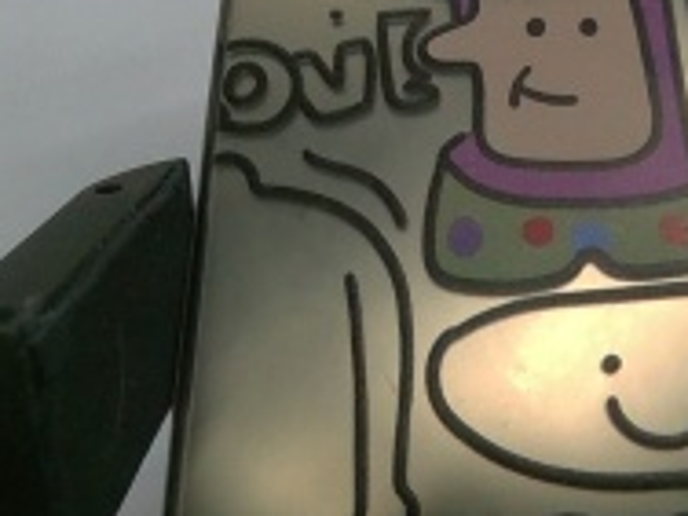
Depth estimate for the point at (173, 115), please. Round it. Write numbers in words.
eight inches

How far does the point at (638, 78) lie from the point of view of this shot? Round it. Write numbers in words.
three inches

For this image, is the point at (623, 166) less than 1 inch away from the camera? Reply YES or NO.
NO

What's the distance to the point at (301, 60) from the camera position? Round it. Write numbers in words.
four inches

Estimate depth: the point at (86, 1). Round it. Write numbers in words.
eight inches

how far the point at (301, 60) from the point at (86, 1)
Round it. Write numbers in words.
five inches

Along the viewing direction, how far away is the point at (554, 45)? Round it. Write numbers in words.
three inches

